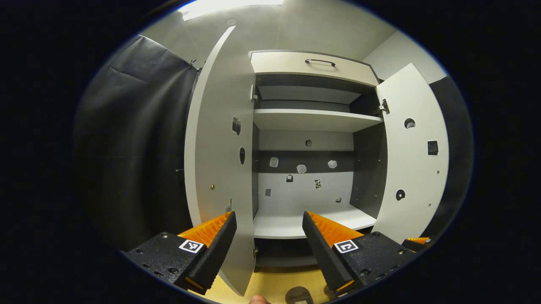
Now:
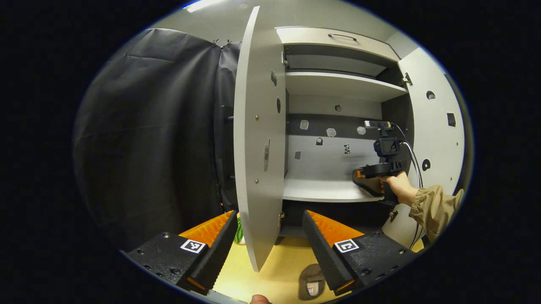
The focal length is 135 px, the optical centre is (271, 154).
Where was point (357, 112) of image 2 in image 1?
[328, 146]
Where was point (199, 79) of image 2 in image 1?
[171, 107]
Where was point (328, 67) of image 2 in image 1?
[301, 99]
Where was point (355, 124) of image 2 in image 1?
[326, 159]
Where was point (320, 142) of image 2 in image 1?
[290, 178]
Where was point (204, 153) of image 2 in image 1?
[172, 187]
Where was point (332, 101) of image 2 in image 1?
[303, 135]
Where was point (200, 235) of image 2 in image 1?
on the gripper
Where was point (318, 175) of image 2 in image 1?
[289, 210]
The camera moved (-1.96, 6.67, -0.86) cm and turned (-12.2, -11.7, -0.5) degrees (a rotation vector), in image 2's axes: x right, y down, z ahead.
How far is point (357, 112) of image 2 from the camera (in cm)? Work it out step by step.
Match in image 1: (328, 146)
Lens distortion: too large to triangulate
Depth ≈ 54.7 cm
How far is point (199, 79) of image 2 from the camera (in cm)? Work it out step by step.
Match in image 1: (171, 107)
Lens distortion: too large to triangulate
Depth ≈ 55.1 cm
